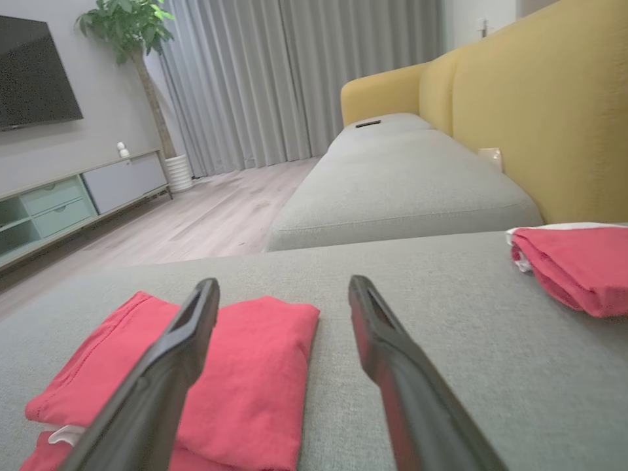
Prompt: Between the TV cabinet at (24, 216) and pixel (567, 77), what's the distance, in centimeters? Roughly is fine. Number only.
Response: 250

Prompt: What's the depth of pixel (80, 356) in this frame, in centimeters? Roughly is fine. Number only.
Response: 26

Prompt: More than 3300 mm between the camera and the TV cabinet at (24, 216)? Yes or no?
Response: No.

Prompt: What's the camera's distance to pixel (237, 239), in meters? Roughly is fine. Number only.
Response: 1.73

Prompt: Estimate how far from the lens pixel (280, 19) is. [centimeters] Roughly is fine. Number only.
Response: 348

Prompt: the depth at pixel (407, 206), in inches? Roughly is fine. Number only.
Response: 27

